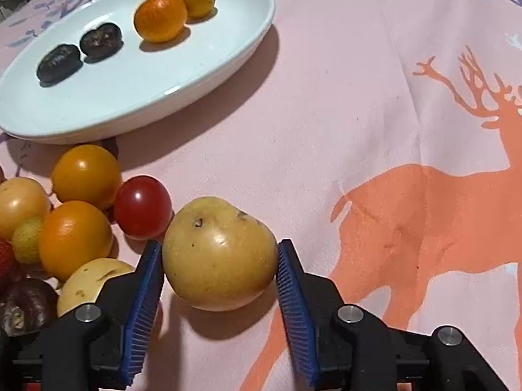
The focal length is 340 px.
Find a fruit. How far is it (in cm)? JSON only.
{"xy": [220, 256], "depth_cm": 10.5}
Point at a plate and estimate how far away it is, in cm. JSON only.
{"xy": [145, 83], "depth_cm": 25.2}
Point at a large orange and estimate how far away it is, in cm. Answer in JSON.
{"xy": [74, 236], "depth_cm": 14.2}
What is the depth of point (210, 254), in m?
0.106
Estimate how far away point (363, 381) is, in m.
0.055
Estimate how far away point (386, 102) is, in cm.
18.6
